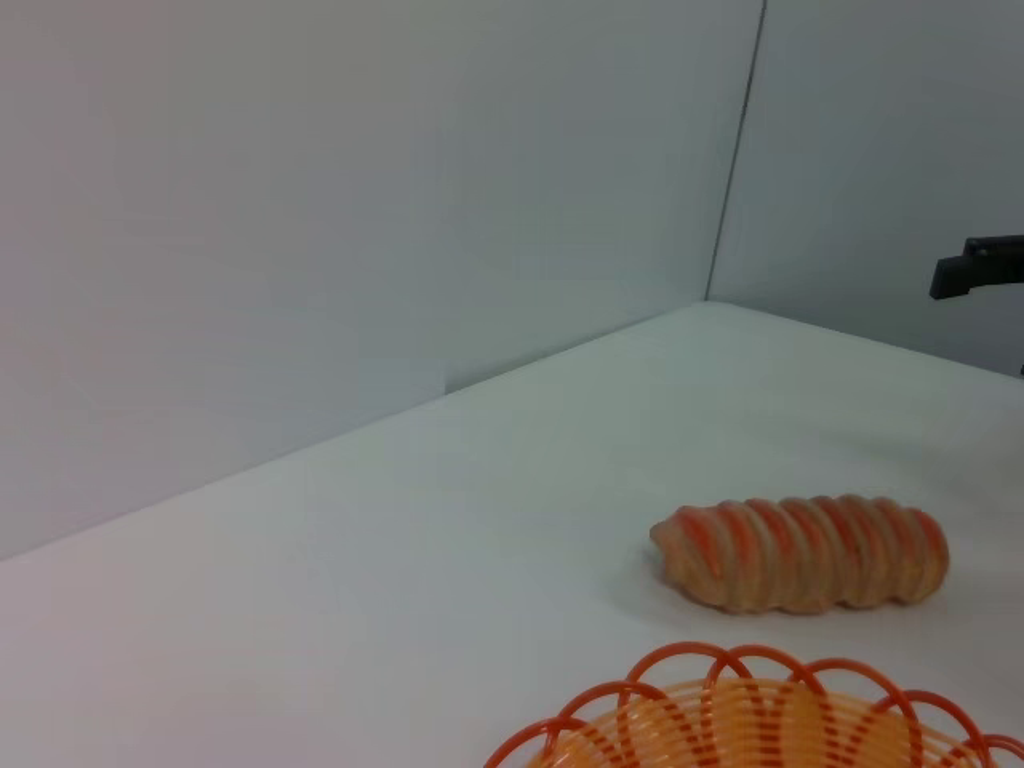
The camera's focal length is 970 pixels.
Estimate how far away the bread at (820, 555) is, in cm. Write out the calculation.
True size: about 13.1 cm
Edges: (662, 563), (947, 549)
Size in the image = sqrt((947 - 662)^2 + (563 - 549)^2) = 285 px
Distance from the camera = focal length * true size / size in the image = 970 * 13.1 / 285 = 44.6 cm
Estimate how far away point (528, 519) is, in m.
0.50
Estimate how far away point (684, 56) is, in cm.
74.4
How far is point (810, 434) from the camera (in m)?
0.64
